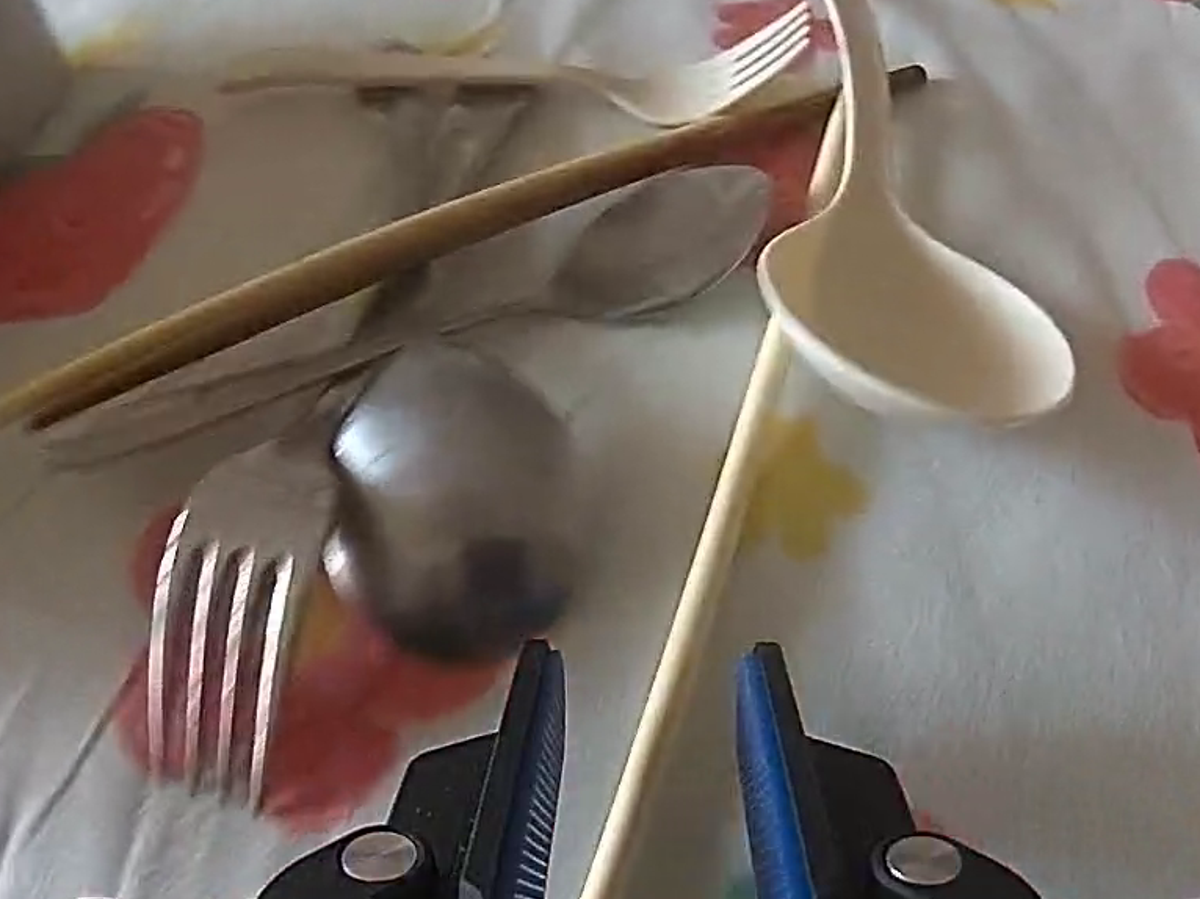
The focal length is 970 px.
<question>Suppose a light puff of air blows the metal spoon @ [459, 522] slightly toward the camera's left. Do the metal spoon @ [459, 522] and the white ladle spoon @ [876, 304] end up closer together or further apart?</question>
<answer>Further apart.</answer>
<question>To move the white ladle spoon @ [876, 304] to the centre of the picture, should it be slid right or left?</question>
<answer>Left.</answer>
